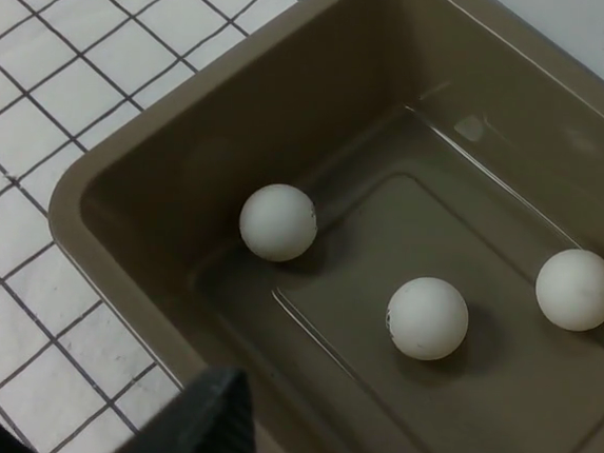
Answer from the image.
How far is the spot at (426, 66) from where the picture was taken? 529 mm
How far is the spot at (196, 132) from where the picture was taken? 482 mm
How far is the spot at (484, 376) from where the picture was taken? 474 mm
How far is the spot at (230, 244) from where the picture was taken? 535 mm
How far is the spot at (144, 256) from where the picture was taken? 483 mm
